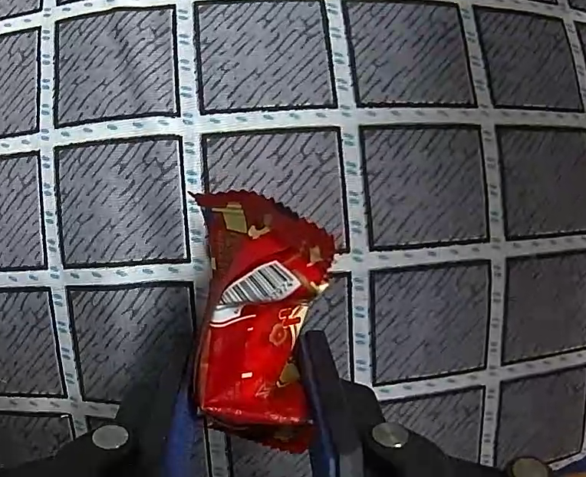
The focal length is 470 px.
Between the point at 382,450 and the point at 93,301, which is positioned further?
the point at 93,301

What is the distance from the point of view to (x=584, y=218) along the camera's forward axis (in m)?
0.130

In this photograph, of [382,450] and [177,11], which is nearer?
[382,450]

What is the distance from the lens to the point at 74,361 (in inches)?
4.68

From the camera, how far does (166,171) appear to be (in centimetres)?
11.8

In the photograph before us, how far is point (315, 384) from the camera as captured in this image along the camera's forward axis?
0.092 meters

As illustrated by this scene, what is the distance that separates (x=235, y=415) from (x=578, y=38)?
154mm

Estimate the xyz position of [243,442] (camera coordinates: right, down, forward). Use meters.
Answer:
(-0.013, 0.060, 0.127)

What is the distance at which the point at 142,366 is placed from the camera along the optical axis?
0.121 metres

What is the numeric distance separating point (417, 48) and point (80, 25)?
0.312 feet

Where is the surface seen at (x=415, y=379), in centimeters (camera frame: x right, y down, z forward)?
(3.6, 4.1, 12.9)

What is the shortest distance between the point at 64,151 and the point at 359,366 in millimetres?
100

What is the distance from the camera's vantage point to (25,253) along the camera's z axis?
11.5 centimetres

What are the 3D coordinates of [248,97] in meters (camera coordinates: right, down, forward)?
(-0.011, -0.037, 0.118)

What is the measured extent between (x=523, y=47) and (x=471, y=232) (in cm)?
6.1

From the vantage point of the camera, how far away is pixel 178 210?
0.120 m

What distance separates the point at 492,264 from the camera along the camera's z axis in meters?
0.128

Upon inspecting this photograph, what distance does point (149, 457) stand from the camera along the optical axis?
6.8 cm

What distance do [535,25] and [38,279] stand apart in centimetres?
16.9

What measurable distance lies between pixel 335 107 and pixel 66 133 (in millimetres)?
73
